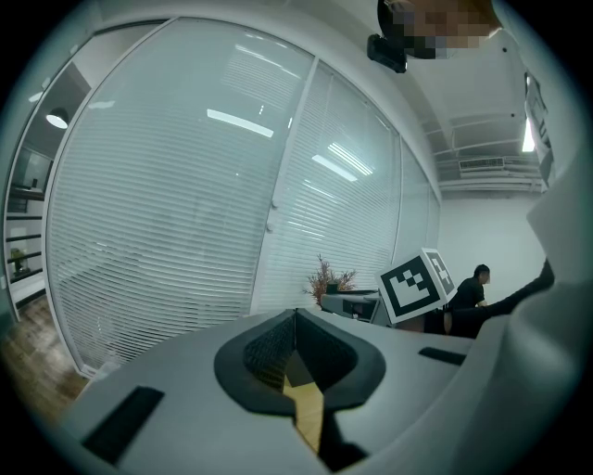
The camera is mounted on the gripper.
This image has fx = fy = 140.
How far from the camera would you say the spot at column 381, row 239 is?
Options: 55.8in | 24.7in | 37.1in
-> 37.1in
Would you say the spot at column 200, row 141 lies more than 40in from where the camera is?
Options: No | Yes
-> No
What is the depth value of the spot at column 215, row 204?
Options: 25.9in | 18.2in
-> 18.2in
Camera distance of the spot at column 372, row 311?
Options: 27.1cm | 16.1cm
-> 16.1cm
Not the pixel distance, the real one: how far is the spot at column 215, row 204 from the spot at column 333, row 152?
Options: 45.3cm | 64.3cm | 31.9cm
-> 64.3cm
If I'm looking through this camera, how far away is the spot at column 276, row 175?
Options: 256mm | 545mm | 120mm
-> 545mm
